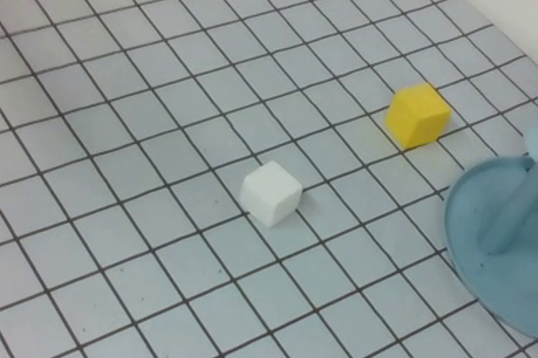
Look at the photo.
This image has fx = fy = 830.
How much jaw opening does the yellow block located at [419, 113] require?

5 cm

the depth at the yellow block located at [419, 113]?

66 cm

